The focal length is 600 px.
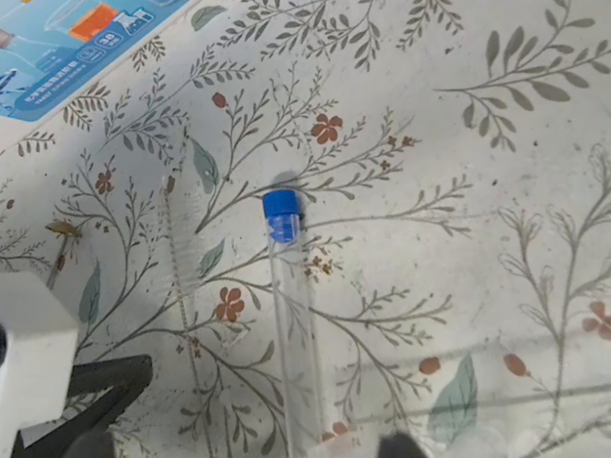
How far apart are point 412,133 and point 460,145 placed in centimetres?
2.1

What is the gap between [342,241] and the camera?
26.9 centimetres

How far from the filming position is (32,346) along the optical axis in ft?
0.498

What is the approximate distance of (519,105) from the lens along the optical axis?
241mm

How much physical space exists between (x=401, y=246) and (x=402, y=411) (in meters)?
0.059

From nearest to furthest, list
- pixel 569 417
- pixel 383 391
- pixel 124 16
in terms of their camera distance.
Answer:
pixel 569 417 < pixel 383 391 < pixel 124 16

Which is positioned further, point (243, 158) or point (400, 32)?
point (243, 158)

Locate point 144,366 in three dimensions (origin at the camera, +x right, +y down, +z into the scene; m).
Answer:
(-0.074, 0.056, 0.276)

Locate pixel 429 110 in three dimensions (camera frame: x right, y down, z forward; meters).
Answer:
(0.051, -0.049, 0.257)

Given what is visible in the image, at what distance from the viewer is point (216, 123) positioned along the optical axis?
0.303 meters

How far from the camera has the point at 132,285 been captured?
31.8 centimetres

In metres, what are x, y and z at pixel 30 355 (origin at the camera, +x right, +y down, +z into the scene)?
(-0.070, 0.029, 0.153)

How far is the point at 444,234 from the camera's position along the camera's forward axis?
0.251 metres

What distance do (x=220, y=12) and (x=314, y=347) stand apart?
0.167 m

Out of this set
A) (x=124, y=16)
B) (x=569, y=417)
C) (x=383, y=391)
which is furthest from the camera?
(x=124, y=16)

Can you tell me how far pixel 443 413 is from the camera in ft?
0.808

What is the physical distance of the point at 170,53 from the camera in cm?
32.2

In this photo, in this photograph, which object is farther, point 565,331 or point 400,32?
point 400,32

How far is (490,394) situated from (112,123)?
0.232 meters

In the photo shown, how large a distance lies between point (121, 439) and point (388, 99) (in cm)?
20.4

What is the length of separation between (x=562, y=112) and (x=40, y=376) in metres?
0.199

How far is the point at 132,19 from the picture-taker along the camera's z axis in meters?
0.293

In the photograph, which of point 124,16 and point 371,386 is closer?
point 371,386
